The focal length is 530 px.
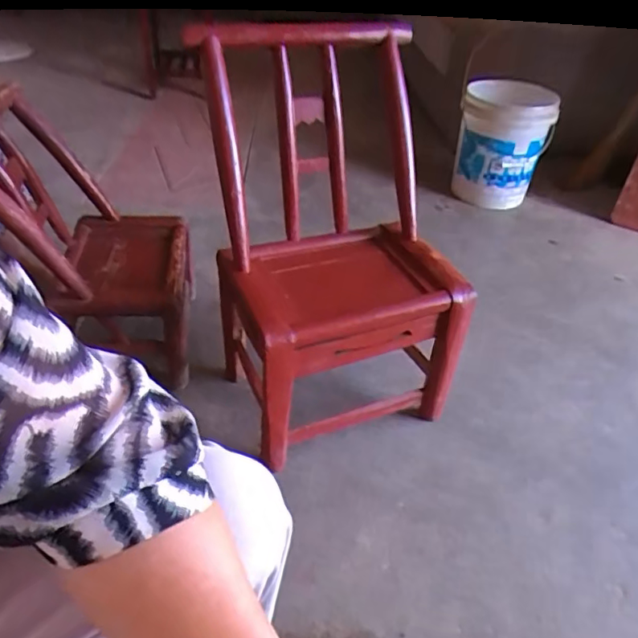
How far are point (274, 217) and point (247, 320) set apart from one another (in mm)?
727

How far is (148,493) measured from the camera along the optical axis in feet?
0.907

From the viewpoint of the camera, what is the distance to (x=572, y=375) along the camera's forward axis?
4.017ft

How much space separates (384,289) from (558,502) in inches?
19.59

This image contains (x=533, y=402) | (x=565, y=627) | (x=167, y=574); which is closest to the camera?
(x=167, y=574)

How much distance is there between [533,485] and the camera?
0.960 m

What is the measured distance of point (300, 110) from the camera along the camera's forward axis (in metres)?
0.848

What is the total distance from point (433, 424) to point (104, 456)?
33.15 inches

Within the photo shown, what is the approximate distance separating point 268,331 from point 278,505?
368 millimetres

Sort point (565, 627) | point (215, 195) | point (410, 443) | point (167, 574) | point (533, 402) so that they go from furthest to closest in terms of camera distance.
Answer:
point (215, 195)
point (533, 402)
point (410, 443)
point (565, 627)
point (167, 574)

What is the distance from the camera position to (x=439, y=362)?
934 millimetres

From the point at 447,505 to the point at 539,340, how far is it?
1.835 ft

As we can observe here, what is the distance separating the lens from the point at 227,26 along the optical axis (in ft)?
2.414

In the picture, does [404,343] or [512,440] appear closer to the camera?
[404,343]

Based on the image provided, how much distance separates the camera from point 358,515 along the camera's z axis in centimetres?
87.1

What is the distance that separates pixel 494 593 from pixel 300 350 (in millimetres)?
473

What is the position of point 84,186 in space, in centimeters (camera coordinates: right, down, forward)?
(-44.0, -25.0, 99.5)

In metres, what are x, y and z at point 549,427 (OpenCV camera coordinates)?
(0.474, 0.224, 1.090)

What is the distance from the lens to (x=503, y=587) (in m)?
0.808

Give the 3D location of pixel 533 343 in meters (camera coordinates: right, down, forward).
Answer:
(0.517, 0.059, 1.272)

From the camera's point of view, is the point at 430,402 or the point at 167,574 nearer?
the point at 167,574

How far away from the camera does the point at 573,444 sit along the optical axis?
105.7 centimetres

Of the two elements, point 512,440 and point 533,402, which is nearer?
point 512,440
